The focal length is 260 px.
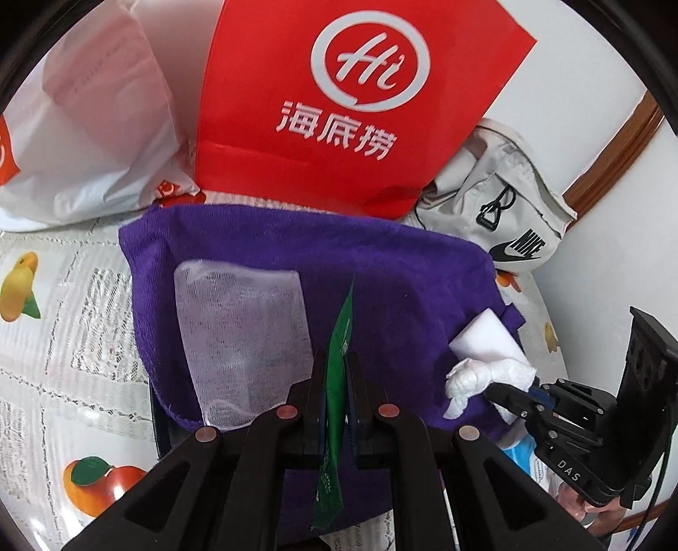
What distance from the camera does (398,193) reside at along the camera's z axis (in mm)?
240

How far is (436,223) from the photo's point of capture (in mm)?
304

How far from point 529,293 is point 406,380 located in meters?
0.39

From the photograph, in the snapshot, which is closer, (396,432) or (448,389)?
(396,432)

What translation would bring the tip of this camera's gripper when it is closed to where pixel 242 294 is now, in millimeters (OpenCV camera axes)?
(-60, -35, 32)

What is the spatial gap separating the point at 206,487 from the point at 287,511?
0.10 meters

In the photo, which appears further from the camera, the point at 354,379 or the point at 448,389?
the point at 448,389

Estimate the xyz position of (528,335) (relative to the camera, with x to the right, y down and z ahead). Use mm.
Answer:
(308, 65, 326)

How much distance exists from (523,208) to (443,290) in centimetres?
16.7

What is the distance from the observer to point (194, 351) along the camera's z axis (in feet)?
0.42

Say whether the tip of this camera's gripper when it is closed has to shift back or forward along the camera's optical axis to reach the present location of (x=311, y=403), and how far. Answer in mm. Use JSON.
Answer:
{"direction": "back", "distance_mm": 52}

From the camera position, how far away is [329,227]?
0.666 feet

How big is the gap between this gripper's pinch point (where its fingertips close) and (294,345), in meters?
0.04

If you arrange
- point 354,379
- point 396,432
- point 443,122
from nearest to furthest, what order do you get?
point 396,432 → point 354,379 → point 443,122

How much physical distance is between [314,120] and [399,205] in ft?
0.43

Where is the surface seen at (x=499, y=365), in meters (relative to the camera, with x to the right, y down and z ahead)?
(0.124, 0.054, 0.163)

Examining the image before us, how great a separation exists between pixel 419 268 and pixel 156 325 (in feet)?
0.78

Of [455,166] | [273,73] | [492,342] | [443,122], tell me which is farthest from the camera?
[455,166]

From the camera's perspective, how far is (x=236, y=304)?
0.16m

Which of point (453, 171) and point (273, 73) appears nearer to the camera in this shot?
point (273, 73)

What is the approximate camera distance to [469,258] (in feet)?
0.93

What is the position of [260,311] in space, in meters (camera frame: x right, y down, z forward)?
(-0.048, 0.011, 0.163)

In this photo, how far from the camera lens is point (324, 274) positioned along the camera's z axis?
20.7 cm

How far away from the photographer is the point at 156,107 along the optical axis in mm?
120

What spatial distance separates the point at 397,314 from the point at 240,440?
0.18 m

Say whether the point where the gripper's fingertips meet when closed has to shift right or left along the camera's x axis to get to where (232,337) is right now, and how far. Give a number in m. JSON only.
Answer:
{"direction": "left", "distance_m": 0.060}

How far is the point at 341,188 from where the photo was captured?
0.23m
